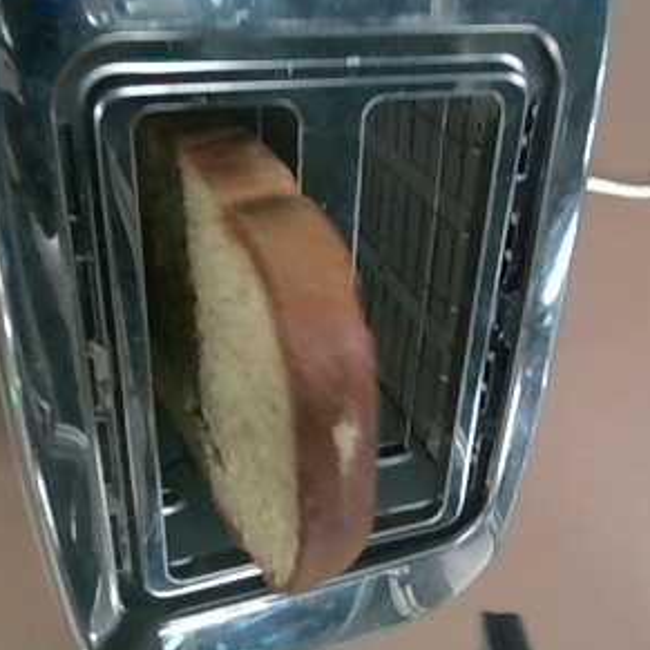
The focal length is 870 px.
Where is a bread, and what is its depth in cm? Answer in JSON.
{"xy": [262, 349], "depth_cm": 18.7}
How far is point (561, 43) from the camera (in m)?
0.208
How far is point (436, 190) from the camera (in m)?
0.250
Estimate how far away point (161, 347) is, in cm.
22.9
